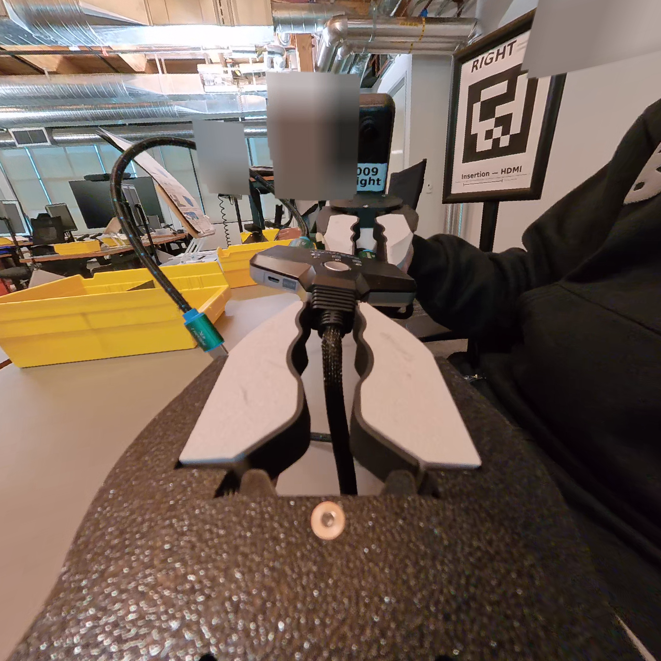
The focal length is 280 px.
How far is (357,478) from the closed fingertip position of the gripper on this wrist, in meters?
0.137

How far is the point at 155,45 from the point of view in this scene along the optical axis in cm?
315.9

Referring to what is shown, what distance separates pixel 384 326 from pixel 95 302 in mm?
438

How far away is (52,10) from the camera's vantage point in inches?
94.38

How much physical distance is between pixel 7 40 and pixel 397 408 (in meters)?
4.726

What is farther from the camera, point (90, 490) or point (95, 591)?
point (90, 490)

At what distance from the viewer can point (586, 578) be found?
0.046m

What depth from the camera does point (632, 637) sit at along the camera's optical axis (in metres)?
0.148

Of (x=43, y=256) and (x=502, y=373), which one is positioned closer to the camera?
(x=502, y=373)

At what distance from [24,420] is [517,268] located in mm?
612

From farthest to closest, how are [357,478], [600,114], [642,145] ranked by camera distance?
[600,114] > [642,145] > [357,478]

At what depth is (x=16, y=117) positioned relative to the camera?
15.346 ft

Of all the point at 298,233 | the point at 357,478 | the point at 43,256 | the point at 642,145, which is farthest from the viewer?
the point at 43,256

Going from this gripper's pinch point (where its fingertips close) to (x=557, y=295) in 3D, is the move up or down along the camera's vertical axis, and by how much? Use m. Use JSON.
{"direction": "up", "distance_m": 0.024}

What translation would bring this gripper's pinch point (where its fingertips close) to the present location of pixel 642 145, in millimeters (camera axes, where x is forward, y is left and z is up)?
(114, -289, 160)

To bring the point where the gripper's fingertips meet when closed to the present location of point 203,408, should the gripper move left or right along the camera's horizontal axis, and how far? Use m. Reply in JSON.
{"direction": "left", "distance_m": 0.034}

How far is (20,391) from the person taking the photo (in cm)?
35.7

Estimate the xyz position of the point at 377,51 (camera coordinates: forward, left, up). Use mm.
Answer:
(2997, -504, 3011)

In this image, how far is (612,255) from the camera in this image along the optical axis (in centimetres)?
25.0

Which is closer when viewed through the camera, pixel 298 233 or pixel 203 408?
pixel 203 408

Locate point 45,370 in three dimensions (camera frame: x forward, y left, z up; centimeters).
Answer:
(41.0, 42.2, -5.9)

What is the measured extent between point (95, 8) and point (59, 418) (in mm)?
4036

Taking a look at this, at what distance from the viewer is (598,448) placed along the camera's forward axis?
0.702 feet

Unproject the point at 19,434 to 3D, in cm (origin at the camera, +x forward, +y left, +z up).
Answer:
(28.1, 31.5, -10.6)

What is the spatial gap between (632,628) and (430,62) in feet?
15.322

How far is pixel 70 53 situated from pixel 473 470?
599.0cm

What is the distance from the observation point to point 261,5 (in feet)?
8.833
